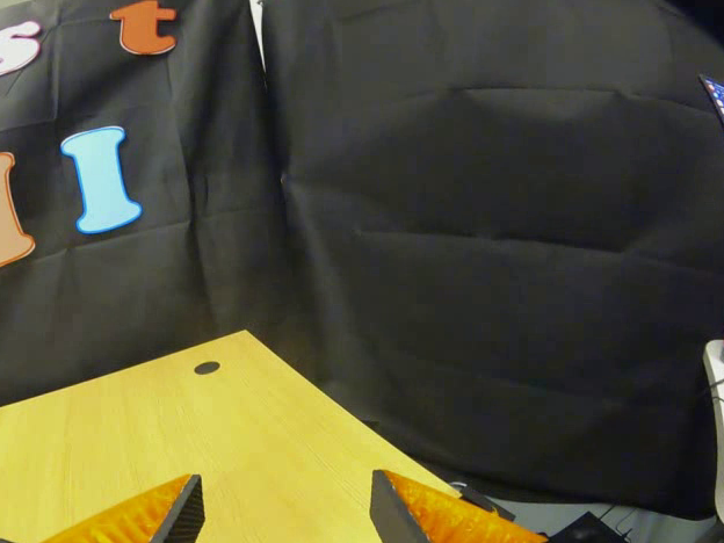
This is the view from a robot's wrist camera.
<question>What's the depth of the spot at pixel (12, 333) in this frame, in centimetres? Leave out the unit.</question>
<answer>55.1</answer>
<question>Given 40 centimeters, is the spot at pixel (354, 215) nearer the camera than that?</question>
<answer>No</answer>
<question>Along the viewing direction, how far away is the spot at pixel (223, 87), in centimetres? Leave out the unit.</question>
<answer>87.2</answer>
